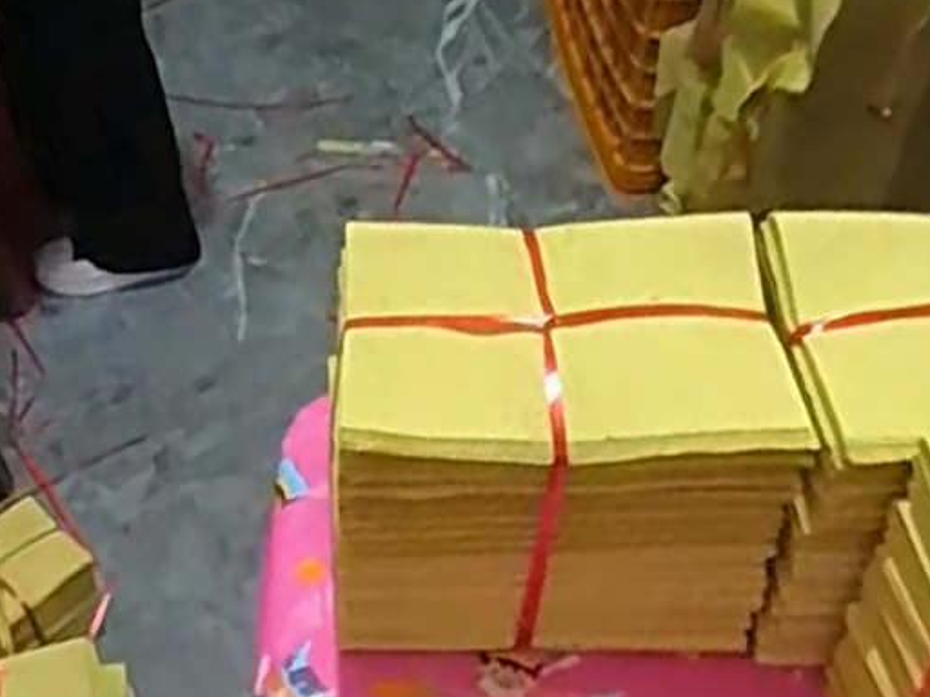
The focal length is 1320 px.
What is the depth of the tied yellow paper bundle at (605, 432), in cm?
52.3
